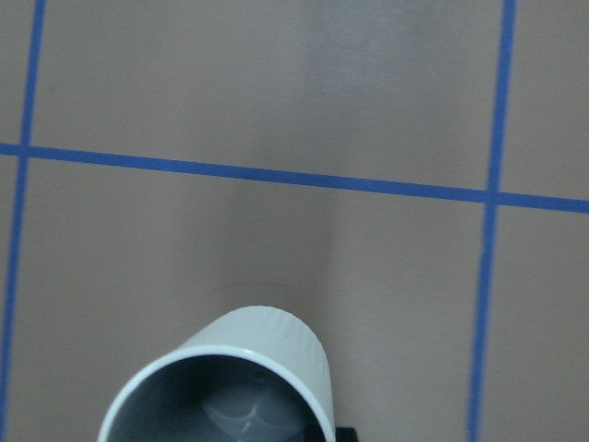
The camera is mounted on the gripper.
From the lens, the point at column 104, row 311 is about 0.370 m away.
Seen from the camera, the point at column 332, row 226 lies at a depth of 0.350 m.
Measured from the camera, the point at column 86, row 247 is 0.372 m away.
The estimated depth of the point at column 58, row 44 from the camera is 0.376 m.
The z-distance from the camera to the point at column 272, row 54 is 0.356 m.
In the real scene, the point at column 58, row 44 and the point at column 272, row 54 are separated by 0.193 m, point to point.
